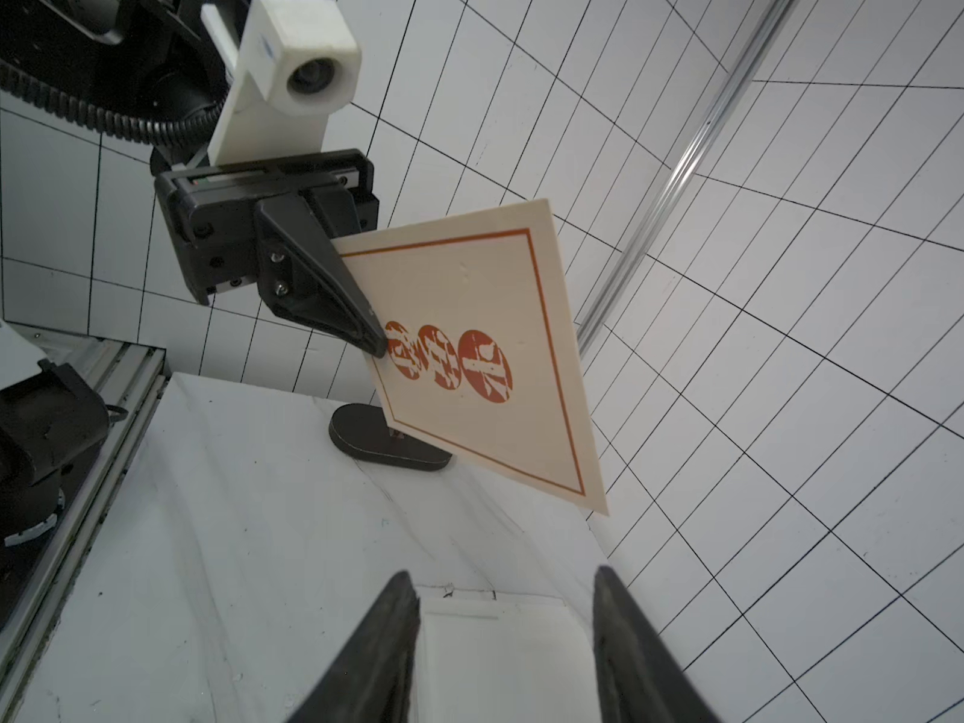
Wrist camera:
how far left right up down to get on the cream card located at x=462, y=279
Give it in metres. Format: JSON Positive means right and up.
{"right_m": -0.015, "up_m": 0.047}

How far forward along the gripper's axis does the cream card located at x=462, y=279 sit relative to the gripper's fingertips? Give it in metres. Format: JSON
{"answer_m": 0.081}

